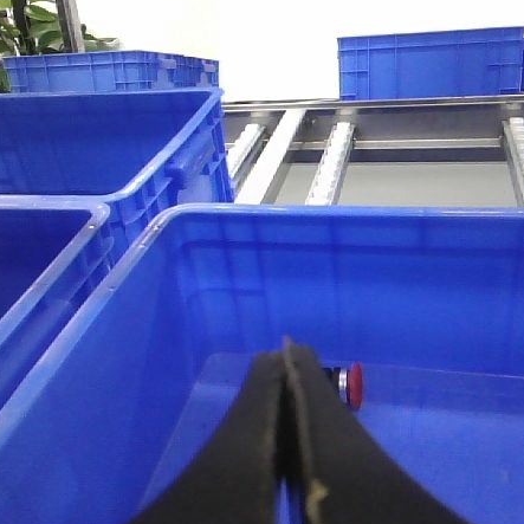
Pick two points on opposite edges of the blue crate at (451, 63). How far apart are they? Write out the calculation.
Real size ≈ 41.6 cm
Opposite edges: (340, 68), (522, 59)
Apparent size = √((522 - 340)² + (68 - 59)²) = 182 px
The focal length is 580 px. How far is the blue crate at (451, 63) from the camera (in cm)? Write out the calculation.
Distance from the camera = focal length × real size / apparent size = 580 × 41.6 / 182 = 132.6 cm
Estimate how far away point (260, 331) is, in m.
0.537
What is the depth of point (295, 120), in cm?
108.0
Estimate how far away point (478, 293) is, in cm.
46.5
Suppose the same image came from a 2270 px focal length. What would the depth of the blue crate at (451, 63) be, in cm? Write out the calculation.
Distance from the camera = focal length × real size / apparent size = 2270 × 41.6 / 182 = 518.9 cm
